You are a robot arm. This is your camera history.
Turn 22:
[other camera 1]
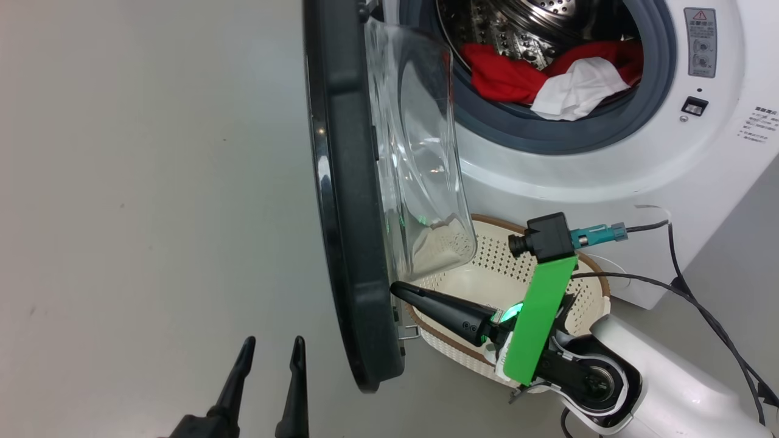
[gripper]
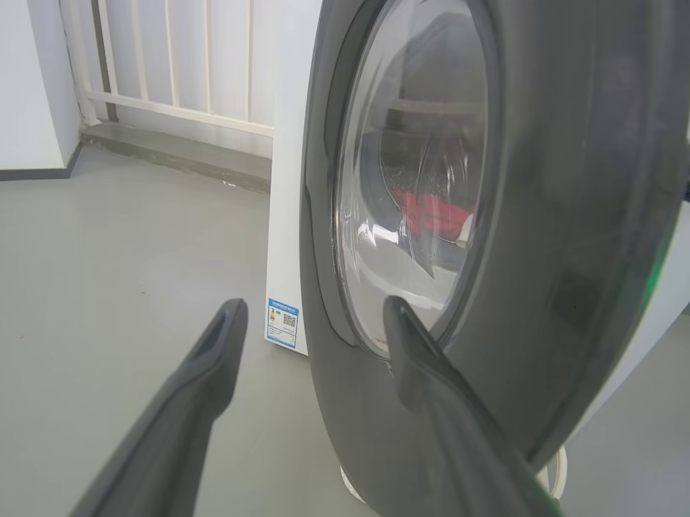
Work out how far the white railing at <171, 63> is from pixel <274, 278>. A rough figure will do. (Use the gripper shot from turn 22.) Around 4 feet.
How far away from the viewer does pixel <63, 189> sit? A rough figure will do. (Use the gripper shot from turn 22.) 4 feet.
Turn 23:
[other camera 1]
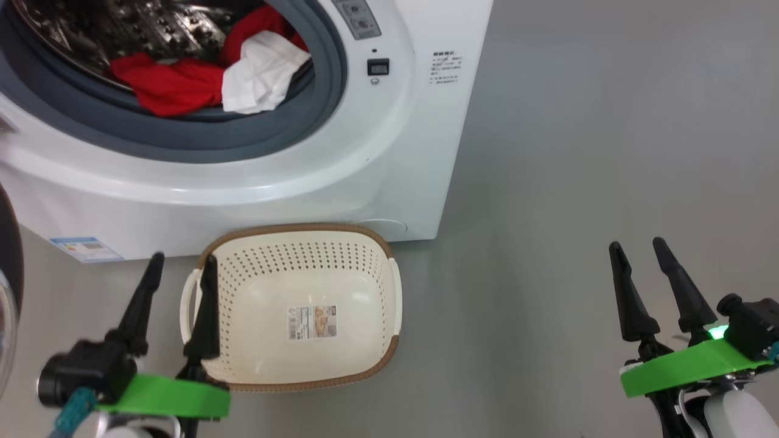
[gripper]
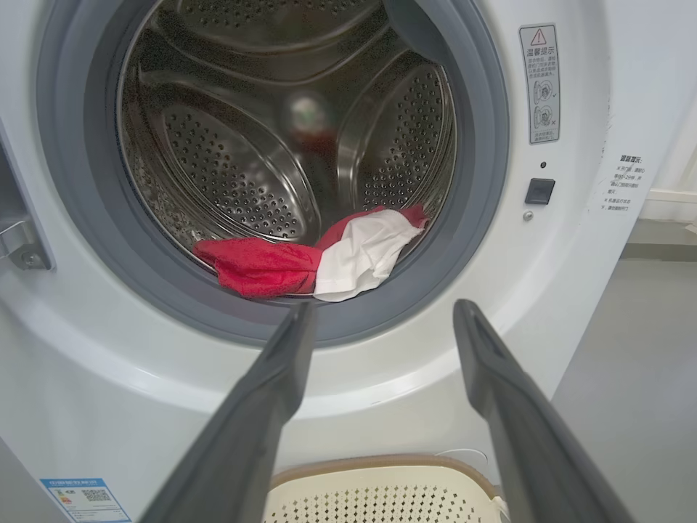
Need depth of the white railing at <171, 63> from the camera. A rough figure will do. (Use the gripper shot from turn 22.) Approximately 4 feet.
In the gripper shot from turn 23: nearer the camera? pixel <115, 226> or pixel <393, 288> Should be pixel <115, 226>.
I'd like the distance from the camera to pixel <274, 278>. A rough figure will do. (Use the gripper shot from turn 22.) The depth is 2 feet.
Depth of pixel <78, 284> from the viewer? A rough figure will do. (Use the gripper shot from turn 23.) It's roughly 1 foot from the lens.
